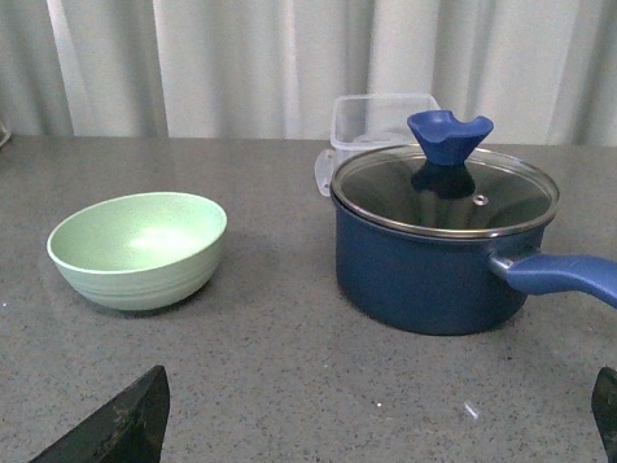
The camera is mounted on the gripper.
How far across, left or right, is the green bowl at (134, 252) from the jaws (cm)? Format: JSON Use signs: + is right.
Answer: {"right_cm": -18.0}
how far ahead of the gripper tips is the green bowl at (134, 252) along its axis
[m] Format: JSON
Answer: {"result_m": 0.320}
